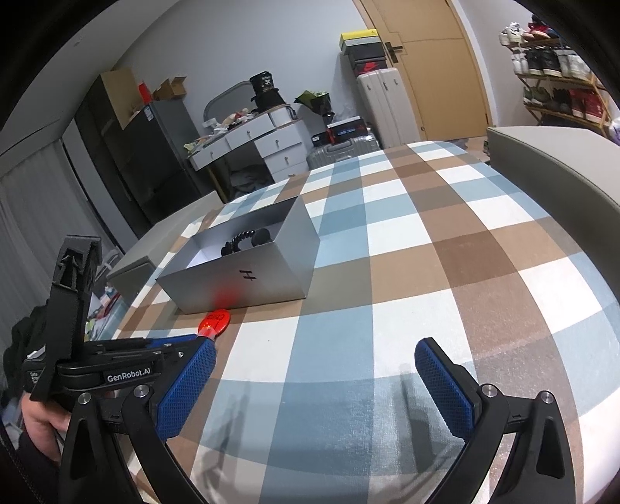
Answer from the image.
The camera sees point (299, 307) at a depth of 8.4 inches.
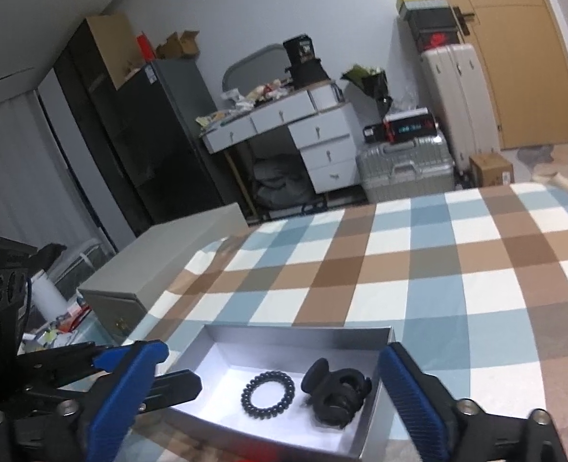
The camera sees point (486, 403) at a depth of 5.9 inches.
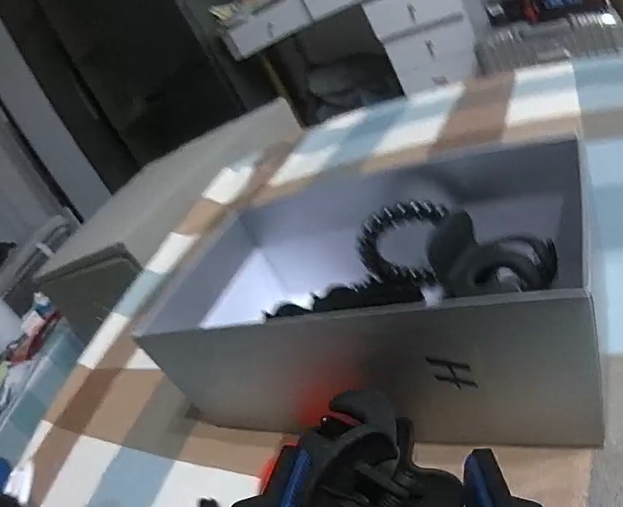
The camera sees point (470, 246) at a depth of 7.0 inches.
